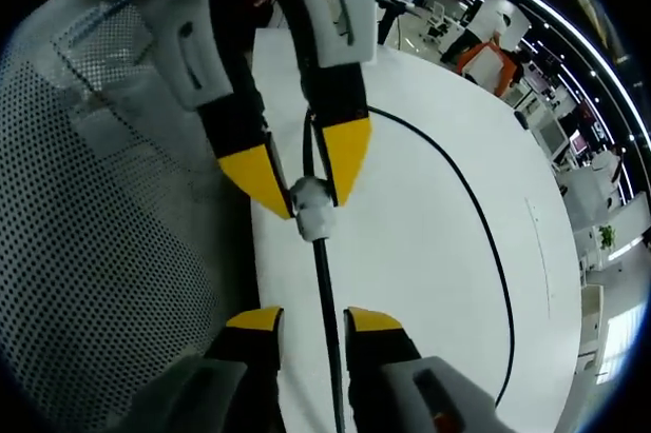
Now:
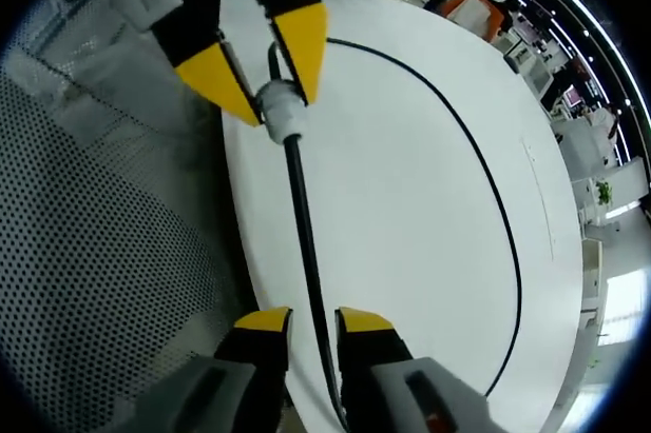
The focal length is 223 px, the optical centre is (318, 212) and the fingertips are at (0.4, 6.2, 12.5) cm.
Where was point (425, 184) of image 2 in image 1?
[429, 250]
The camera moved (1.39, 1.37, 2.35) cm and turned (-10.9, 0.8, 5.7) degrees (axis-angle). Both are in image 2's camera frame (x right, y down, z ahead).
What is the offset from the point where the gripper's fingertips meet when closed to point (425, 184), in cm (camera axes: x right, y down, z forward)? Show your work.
Match in image 1: (429, 250)
Lens distortion: too large to triangulate
Depth by eye ≈ 21.3 cm
Right of the camera ≈ 11.2 cm
Down from the camera ≈ -2.9 cm
From the fingertips = (right, down, depth) - fingertips = (11.2, -2.9, 21.3) - (0.4, 6.2, 12.5) = (10.8, -9.1, 8.8) cm
Between the fingers? no
